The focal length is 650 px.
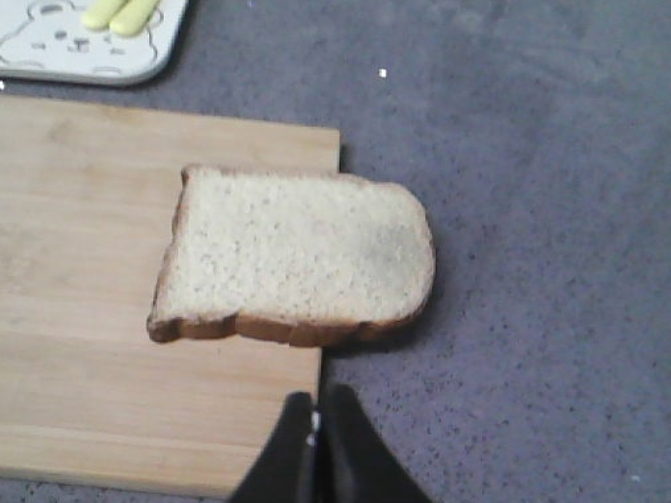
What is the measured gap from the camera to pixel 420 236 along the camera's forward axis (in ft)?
1.143

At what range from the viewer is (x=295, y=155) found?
40.5 centimetres

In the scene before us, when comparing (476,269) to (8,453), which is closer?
(8,453)

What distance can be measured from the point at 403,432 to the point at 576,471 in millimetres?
81

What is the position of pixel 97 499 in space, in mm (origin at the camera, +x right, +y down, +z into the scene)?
(-104, 108, 281)

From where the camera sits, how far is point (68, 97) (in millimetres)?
444

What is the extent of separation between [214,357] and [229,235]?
6.5 centimetres

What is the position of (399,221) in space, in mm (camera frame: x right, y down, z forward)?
(35, -16, 354)

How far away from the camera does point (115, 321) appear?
32.0cm

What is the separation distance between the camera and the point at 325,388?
0.323 m

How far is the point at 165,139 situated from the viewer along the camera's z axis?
40.4 cm

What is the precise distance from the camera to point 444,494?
29.4cm

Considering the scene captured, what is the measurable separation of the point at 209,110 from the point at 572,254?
255 millimetres

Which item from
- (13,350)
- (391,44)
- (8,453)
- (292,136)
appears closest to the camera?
(8,453)

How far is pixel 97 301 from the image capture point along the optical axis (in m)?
0.326

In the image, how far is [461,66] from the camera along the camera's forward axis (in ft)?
1.660

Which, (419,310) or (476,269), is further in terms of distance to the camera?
(476,269)

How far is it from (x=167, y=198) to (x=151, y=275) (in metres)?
0.055

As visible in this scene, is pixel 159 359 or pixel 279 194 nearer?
pixel 159 359

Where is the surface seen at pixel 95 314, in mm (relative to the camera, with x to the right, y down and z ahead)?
(-120, 32, 321)

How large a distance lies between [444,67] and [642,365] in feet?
0.868

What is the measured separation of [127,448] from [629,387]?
24.7cm

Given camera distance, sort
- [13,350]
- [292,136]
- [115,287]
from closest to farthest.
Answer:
[13,350]
[115,287]
[292,136]
